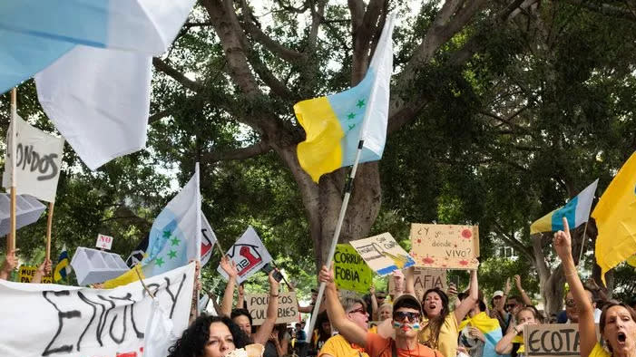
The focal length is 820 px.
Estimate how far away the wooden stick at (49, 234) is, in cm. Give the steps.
Endpoints: (51, 202), (47, 260)
Real span ≈ 37.2 cm
Span in pixels = √((51 - 47)² + (260 - 202)²) = 58 px
Distance = focal length × real span / span in pixels = 820 × 37.2 / 58 = 525.9 cm
